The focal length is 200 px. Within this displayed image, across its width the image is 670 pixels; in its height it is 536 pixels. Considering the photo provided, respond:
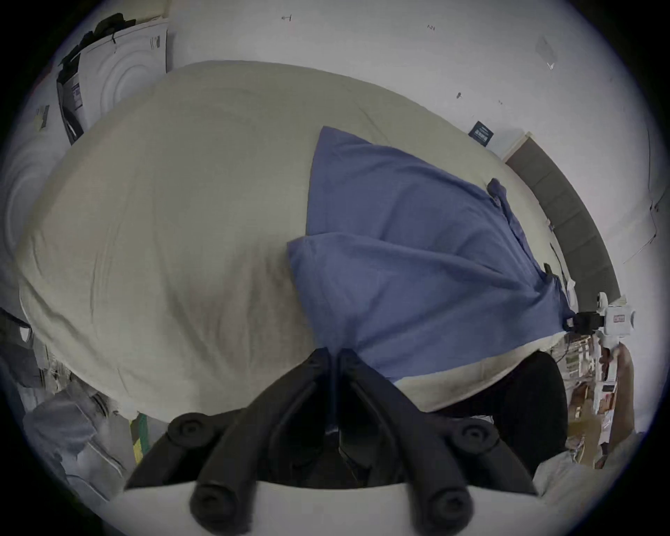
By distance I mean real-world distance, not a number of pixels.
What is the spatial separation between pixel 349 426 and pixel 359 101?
0.63m

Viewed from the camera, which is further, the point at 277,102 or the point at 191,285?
the point at 277,102

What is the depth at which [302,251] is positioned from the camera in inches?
6.76

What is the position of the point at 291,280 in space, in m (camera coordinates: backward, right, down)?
(-0.162, -0.037, 0.010)

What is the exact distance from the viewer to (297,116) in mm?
279

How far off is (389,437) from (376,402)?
17 millimetres

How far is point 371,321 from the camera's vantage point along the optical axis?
166mm

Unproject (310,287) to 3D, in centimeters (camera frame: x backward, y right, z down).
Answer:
(-16.3, -2.1, 1.6)

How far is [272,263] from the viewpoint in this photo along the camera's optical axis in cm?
16.3

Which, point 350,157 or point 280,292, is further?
point 350,157

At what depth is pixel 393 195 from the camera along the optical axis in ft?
0.79

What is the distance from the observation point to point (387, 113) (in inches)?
16.79

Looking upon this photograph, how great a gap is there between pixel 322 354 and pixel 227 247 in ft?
0.40

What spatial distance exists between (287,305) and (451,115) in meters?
1.35

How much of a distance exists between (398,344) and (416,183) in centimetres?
23.3

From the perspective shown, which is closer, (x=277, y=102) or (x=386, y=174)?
(x=386, y=174)

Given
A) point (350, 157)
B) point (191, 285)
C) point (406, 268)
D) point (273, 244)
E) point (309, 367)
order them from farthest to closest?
point (350, 157) > point (406, 268) > point (273, 244) > point (191, 285) > point (309, 367)

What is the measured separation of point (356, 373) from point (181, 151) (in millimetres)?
313

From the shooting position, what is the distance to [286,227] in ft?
0.59

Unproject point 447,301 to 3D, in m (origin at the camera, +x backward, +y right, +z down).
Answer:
(-0.201, 0.128, 0.037)

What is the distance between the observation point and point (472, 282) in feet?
0.73

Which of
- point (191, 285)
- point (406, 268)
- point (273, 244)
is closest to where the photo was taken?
point (191, 285)

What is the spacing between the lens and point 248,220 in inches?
6.75
